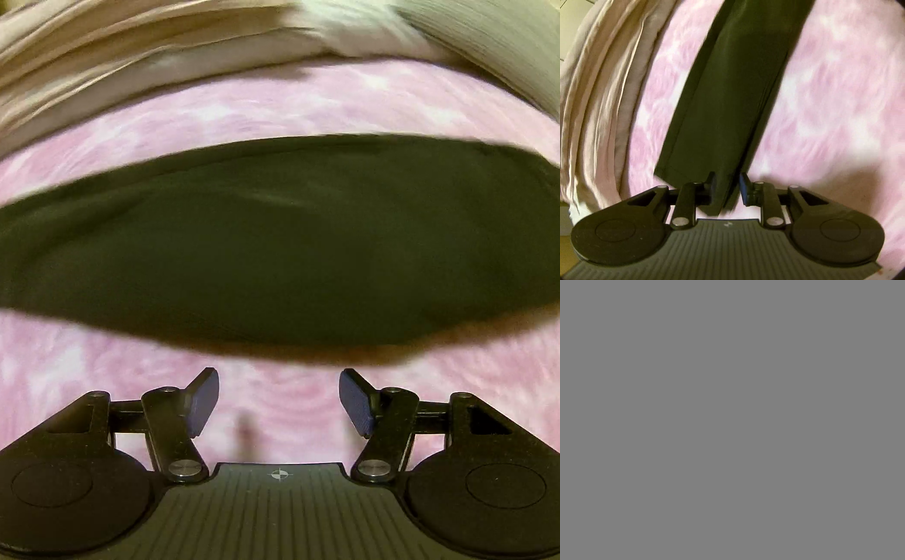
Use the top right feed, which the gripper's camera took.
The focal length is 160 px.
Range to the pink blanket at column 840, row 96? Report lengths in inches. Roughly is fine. It's 6 inches away.
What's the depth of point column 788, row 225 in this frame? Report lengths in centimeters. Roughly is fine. Point column 788, row 225 sits about 6 centimeters away.
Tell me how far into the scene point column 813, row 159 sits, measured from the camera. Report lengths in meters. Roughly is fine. 0.16 meters.
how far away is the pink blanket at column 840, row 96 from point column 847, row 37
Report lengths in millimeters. Just about 100 millimeters.
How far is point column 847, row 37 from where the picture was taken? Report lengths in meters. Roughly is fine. Point column 847, row 37 sits about 0.14 meters away.
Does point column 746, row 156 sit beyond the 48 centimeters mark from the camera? No
